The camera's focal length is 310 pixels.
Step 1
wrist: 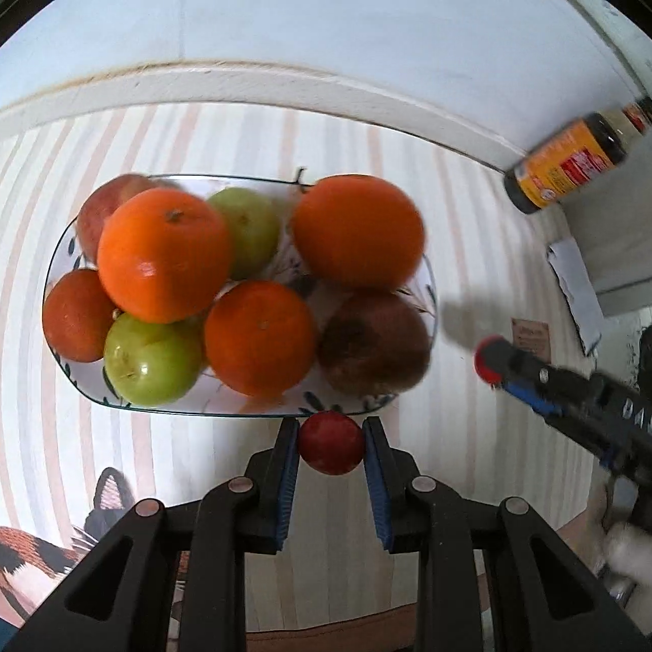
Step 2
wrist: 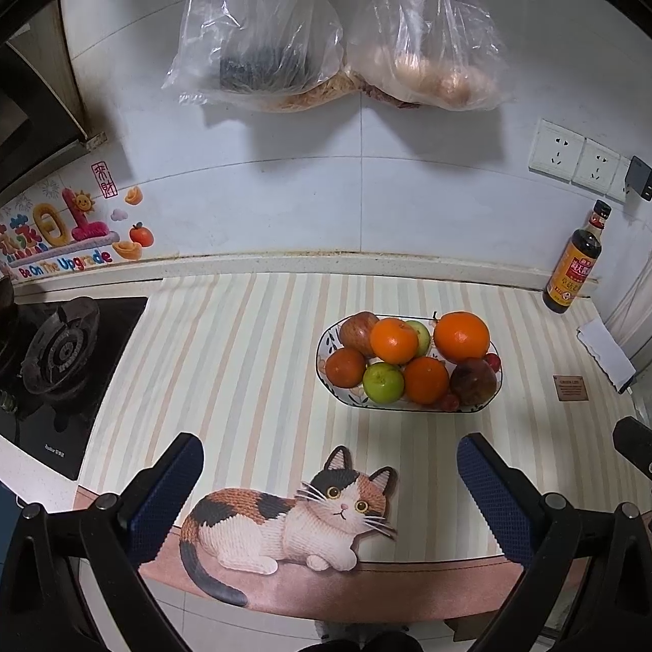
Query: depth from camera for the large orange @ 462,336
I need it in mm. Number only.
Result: 395
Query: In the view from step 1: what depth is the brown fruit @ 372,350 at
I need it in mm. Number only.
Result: 152
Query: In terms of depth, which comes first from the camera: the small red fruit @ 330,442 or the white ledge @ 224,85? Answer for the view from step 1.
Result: small red fruit
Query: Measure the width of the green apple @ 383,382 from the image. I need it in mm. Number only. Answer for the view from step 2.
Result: 51
